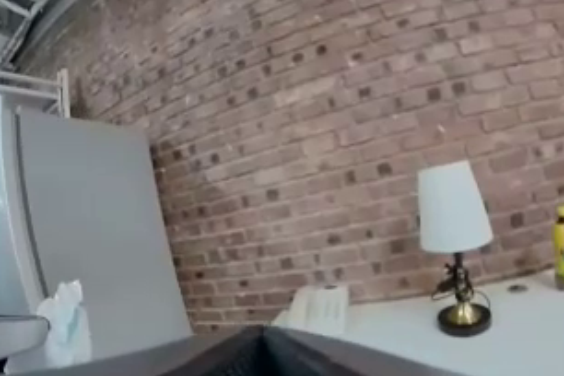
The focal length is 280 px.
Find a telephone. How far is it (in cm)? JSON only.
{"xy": [319, 306], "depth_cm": 77.3}
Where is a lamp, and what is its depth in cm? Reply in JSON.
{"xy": [454, 218], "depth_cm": 50.1}
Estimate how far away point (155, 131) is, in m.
1.081
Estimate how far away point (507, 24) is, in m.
0.626
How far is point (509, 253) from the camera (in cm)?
67.0
